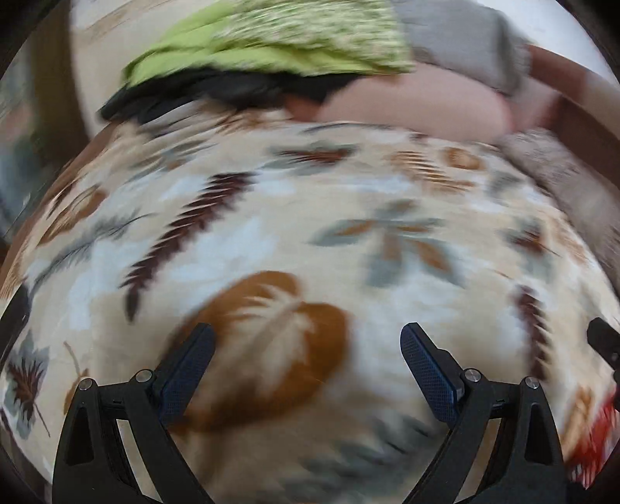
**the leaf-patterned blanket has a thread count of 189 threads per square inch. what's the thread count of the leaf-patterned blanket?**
189 threads per square inch

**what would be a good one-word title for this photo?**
bedroom

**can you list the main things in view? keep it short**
leaf-print blanket, pillows, folded green fabric, dark cloth, gripper fingers

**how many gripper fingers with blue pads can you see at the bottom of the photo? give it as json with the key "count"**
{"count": 2}

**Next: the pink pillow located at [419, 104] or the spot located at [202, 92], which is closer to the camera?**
the spot located at [202, 92]

